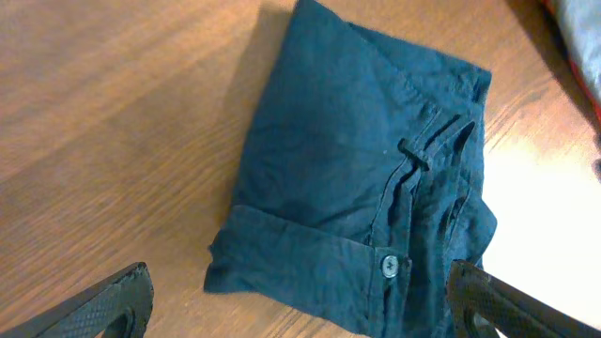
The horizontal offset in the image from the tool tip to the small round button is seven centimetres right.
With the gripper as reference, the fabric @ (358, 192) sits to the right.
The remaining forward travel before the fingers are even with the small round button is twelve centimetres.
